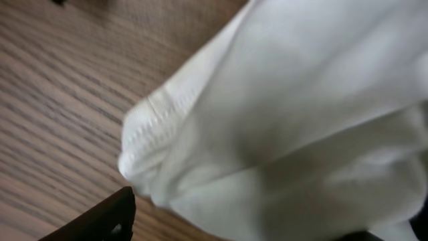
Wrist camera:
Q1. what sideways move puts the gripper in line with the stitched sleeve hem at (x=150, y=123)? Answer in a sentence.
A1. The lateral move that lines the hand up with the stitched sleeve hem at (x=150, y=123) is 2.7 cm to the left.

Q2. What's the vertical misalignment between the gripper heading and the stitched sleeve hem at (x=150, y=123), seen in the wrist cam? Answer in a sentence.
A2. The TCP, moving up or down in the tool frame to center on the stitched sleeve hem at (x=150, y=123), needs to go 2.9 cm up.

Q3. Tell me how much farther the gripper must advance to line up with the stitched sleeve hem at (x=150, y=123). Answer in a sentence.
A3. The gripper's remaining advance to be level with the stitched sleeve hem at (x=150, y=123) is 1.5 cm.

